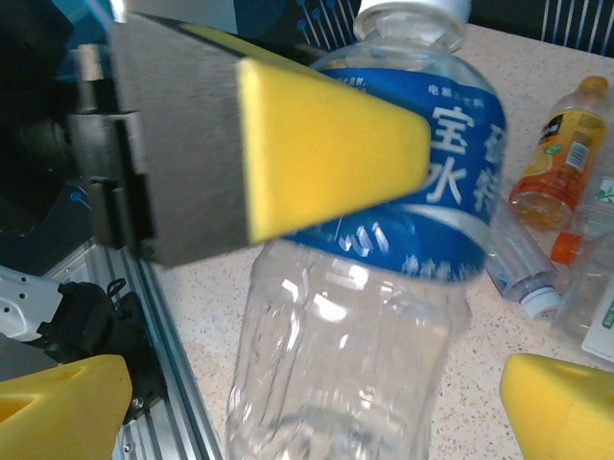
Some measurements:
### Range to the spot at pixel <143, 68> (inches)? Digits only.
3.1

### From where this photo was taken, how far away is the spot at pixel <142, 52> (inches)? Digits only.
3.0

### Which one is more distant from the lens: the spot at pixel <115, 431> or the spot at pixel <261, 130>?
spot at pixel <115, 431>

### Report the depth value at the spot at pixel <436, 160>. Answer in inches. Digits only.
3.3

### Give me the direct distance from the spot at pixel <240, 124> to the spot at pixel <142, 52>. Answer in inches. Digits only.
1.1

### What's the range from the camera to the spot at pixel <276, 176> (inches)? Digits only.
2.8

